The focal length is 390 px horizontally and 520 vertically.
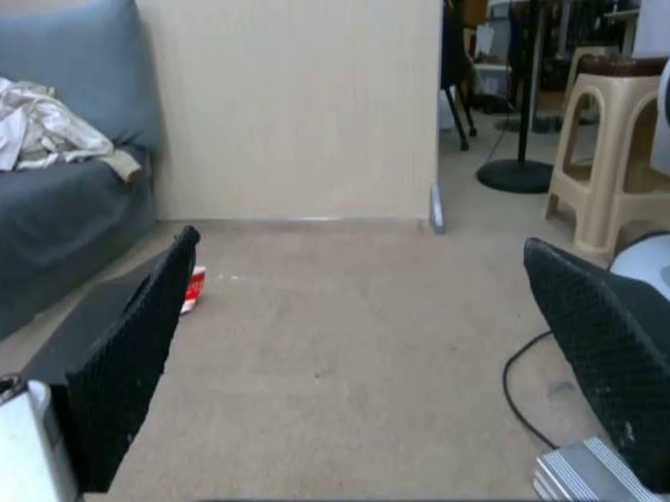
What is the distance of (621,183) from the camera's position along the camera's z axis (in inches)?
45.14

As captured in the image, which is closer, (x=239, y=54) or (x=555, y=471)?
(x=555, y=471)

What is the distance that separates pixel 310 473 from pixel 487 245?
93.0 centimetres

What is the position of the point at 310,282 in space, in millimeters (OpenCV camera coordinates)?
(-76, 74, 1164)

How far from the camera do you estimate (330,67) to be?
140.7cm

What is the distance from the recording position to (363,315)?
1.01m

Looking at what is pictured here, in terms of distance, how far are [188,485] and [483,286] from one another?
2.772 ft

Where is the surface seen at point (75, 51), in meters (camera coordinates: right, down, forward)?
(-0.923, -0.533, 1.354)

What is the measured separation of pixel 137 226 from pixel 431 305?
1131 mm

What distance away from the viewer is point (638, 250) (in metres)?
0.69

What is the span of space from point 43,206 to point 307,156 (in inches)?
33.83

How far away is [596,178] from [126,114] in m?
1.61

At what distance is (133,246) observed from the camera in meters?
1.46

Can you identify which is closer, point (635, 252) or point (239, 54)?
point (635, 252)

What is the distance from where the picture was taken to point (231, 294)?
1.14 metres

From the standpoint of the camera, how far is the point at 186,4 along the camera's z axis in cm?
141.1

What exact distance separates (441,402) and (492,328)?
26.8cm

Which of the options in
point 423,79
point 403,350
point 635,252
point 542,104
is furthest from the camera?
point 542,104

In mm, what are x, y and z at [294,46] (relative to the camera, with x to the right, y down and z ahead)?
(-149, -556, 1404)

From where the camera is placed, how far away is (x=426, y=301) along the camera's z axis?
1.05 meters

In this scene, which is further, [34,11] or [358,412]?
[34,11]

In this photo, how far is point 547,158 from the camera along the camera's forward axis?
83.75 inches

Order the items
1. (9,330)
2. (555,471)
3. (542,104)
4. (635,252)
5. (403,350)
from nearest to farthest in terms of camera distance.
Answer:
1. (555,471)
2. (635,252)
3. (403,350)
4. (9,330)
5. (542,104)
